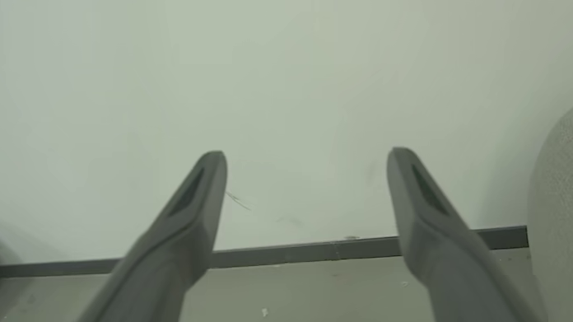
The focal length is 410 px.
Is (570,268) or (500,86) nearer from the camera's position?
(570,268)

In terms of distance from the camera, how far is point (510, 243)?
2.087 feet

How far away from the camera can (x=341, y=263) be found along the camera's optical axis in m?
0.746

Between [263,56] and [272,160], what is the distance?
0.174 meters

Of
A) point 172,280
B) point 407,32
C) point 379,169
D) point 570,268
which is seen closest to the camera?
point 172,280

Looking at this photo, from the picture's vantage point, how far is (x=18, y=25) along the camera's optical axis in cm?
60.2

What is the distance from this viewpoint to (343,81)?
53.6 cm

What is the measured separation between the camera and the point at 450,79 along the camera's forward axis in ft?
1.644

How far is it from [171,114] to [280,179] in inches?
7.99

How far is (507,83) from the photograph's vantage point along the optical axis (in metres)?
0.488

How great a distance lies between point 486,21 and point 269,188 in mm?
400

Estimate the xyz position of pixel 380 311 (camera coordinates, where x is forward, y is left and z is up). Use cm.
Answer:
(64.0, -14.7, -23.4)

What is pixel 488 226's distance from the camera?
0.630m

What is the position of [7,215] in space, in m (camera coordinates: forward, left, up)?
(0.915, 0.635, -0.124)

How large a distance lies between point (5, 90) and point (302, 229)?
22.55 inches

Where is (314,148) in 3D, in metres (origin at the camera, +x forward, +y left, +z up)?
(0.613, -0.043, 0.019)

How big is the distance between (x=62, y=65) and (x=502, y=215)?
71.6 cm

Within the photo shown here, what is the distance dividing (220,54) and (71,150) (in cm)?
37.9

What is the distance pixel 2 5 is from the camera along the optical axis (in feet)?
1.924

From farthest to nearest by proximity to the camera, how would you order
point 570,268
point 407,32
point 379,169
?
point 379,169 → point 407,32 → point 570,268

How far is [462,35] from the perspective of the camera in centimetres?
46.6

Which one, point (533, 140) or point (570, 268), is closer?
point (570, 268)

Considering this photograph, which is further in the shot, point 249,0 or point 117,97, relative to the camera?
point 117,97
